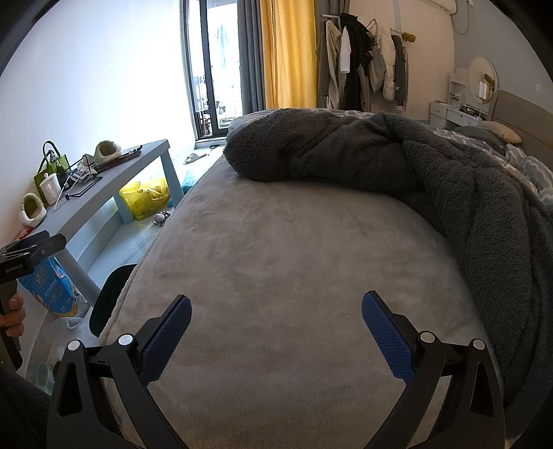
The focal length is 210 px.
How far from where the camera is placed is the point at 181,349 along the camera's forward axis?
0.521 ft

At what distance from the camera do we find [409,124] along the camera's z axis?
1.000 feet

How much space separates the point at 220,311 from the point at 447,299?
0.260 metres

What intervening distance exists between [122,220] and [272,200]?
1.249 m

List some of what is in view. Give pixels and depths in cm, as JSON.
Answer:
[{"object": "flat grey plush bed cover", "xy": [294, 259], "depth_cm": 24.8}]

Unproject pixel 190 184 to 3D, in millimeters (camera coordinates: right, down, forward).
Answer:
(-611, -356, 1414)

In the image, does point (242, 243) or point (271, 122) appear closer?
point (242, 243)

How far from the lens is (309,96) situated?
1635 mm

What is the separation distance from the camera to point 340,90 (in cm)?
139.7

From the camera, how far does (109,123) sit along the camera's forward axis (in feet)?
2.984

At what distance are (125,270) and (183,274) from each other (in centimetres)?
38.4

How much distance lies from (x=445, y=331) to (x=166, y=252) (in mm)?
355

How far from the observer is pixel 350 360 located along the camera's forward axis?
0.489 feet

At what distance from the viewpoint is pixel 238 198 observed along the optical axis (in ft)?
1.188

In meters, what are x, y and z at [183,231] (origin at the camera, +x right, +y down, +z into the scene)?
(-0.137, -0.003, 0.294)

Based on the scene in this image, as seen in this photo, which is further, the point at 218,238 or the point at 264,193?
the point at 264,193

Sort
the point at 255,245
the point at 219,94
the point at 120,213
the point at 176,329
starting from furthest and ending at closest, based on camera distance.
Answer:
the point at 219,94 > the point at 120,213 > the point at 255,245 > the point at 176,329

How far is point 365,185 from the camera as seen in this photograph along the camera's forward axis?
37.2 cm
